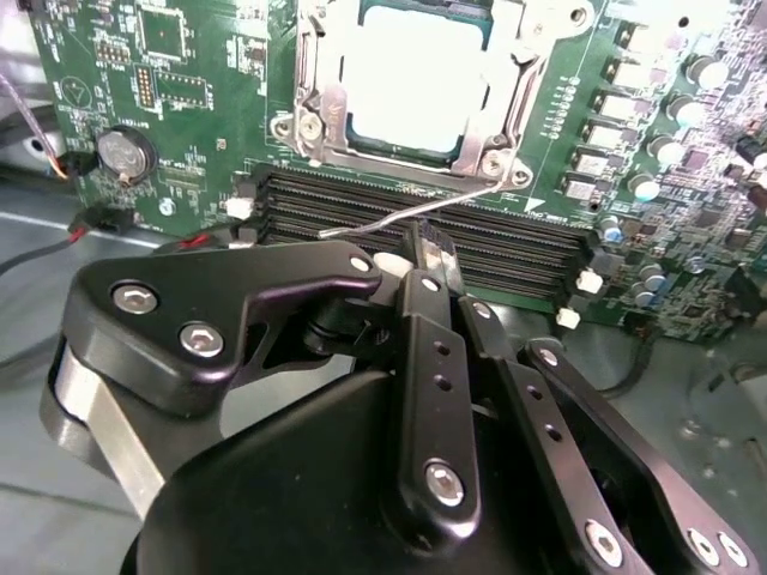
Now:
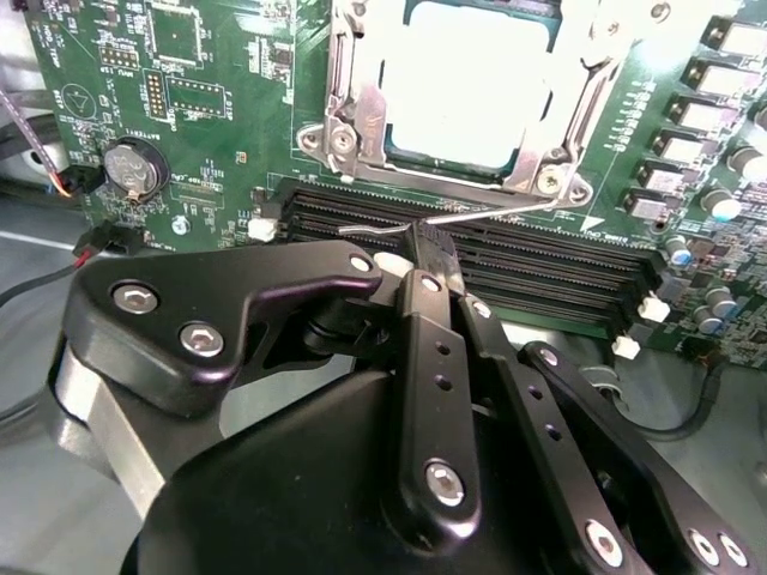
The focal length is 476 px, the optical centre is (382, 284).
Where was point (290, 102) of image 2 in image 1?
[264, 94]
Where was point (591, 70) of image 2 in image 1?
[522, 66]
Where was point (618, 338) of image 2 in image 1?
[561, 310]
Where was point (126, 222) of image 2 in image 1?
[117, 204]
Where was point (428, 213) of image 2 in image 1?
[389, 195]
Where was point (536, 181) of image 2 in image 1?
[480, 165]
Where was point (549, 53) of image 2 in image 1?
[484, 51]
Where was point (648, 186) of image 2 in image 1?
[579, 169]
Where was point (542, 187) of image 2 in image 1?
[486, 170]
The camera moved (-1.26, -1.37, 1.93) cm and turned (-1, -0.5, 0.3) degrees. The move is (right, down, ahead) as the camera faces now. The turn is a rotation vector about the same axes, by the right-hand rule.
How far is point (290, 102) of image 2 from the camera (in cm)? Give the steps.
In image 1: (264, 94)
Lens distortion: small
Corrected for the turn = (264, 94) rotated by (1, 0.5, -0.3) degrees = (267, 85)
Parallax in x = 267 - 290 = -23 px
Pixels from centre = 267 - 382 = -115 px
Depth = (focal length * move right - pixels from centre * move ahead) / parallax = (476 * (-1.26) - (-115) * 1.93) / (-23) = (-599.76 - (-221.95)) / (-23) = -377.81 / (-23) = 16.4 cm
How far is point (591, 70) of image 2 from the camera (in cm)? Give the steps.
In image 1: (522, 66)
Lens distortion: small
Corrected for the turn = (522, 66) rotated by (1, 0.5, -0.3) degrees = (527, 55)
Parallax in x = 527 - 591 = -64 px
Pixels from centre = 527 - 382 = 145 px
Depth = (focal length * move right - pixels from centre * move ahead) / parallax = (476 * (-1.26) - 145 * 1.93) / (-64) = (-599.76 - 279.85) / (-64) = -879.61 / (-64) = 13.7 cm
